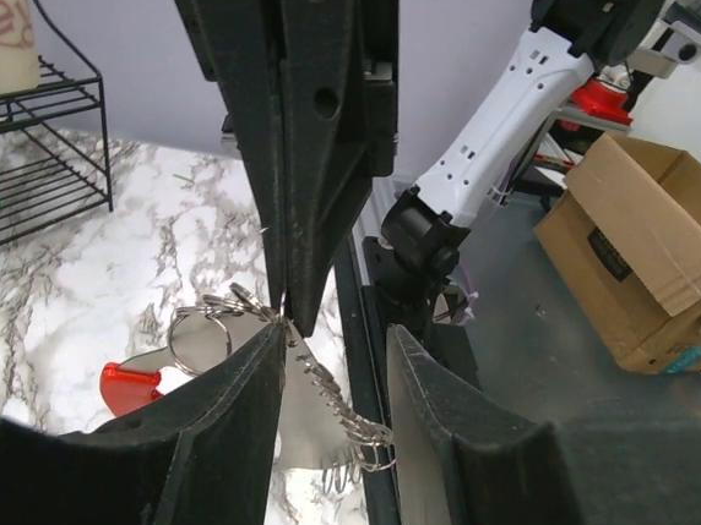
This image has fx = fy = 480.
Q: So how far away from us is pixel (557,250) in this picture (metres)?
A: 0.750 metres.
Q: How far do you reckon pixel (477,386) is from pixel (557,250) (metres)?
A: 0.316 metres.
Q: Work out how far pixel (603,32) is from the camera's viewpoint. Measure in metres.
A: 0.405 metres.
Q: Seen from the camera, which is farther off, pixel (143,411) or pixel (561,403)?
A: Pixel (561,403).
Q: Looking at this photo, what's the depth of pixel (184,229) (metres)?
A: 0.595 metres.
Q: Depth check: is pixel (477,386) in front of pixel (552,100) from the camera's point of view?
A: No.
